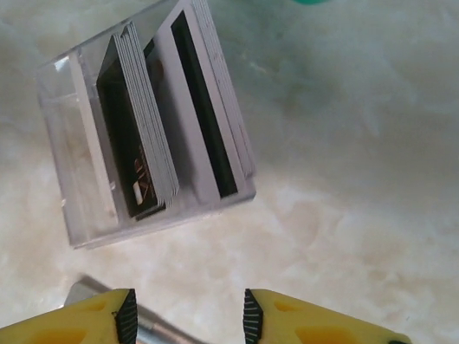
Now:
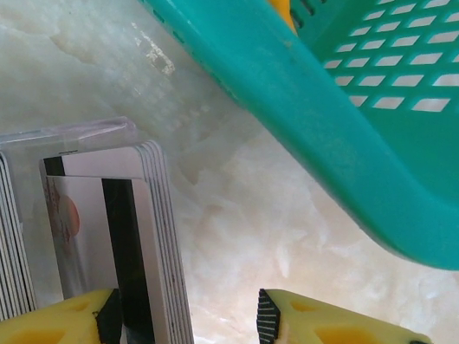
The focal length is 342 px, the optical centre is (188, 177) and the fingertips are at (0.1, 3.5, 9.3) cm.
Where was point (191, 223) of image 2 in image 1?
[279, 102]
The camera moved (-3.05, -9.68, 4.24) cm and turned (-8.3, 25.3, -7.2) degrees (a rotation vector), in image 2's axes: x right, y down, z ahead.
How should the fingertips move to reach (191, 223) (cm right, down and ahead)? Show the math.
Match in image 1: (279, 102)
Lens distortion: small
Corrected for the turn = (279, 102) rotated by (8.3, -25.3, 7.2) degrees = (138, 53)
Disparity in y = 53 - 223 = -170 px
Pixels from centre = 53 - 177 = -124 px
Depth = (focal length · move down - pixels from centre · move ahead) / disparity = (342 · (-9.68) - (-124) · 4.24) / (-170) = (-3310.56 - (-525.76)) / (-170) = -2784.8 / (-170) = 16.4 cm
Right of the camera = (x - centre x) · depth / focal length = (191 - 188) · 16.4 / 342 = 0.1 cm
Down from the camera = (y - centre y) · depth / focal length = (223 - 177) · 16.4 / 342 = 2.2 cm
From the fingertips = (right, down, depth) - fingertips = (0.1, 2.2, 16.4) - (0.1, 3.5, 9.3) = (0.0, -1.3, 7.1) cm
Between the fingers? no
